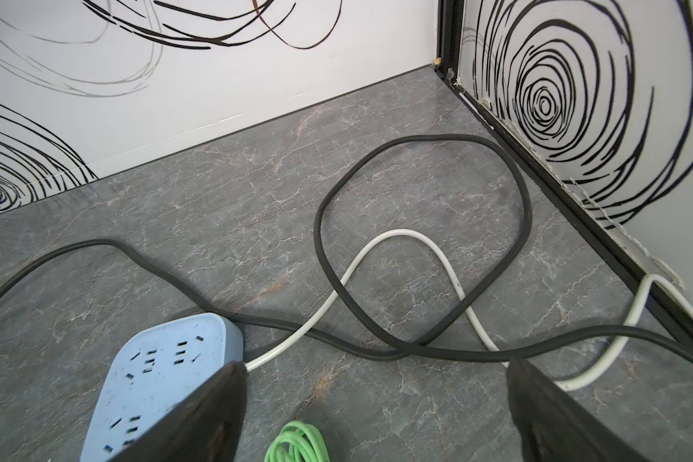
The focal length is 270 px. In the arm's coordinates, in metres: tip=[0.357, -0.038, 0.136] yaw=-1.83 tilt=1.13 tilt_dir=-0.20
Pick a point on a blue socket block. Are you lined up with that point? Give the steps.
Blue socket block: pixel (167, 364)
Going straight down, the gripper lands at: (399, 412)
Error right in the picture ~ -0.177 m
Error up in the picture ~ 0.028 m
Picture right, in the arm's axes = (cos(yaw), sin(yaw)) = (cos(-1.83), sin(-1.83)) = (-0.256, -0.967)
Picture up, in the arm's axes = (-sin(yaw), cos(yaw)) = (0.967, -0.256)
Move = error right * picture right + error up * picture up = -0.177 * (-0.256, -0.967) + 0.028 * (0.967, -0.256) = (0.072, 0.164) m
Goal = tip + move = (0.357, -0.038) + (0.072, 0.164) = (0.429, 0.126) m
Distance to move = sqrt(0.072**2 + 0.164**2) = 0.179 m
Lined up (within 0.02 m)? 0.179 >= 0.02, so no
